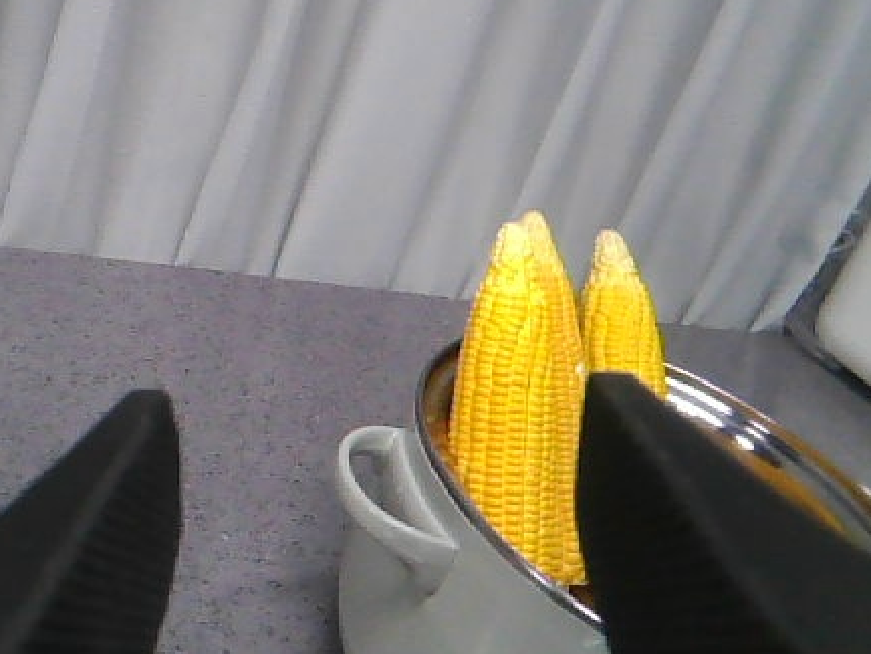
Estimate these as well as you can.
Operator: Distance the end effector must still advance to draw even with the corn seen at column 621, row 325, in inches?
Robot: around 13.9 in
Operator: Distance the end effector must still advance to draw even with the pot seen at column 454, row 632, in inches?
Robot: around 7.6 in
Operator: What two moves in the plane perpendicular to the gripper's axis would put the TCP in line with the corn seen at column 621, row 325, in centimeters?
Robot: 13.4 cm right, then 18.0 cm down
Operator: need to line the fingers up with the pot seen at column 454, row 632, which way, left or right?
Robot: right
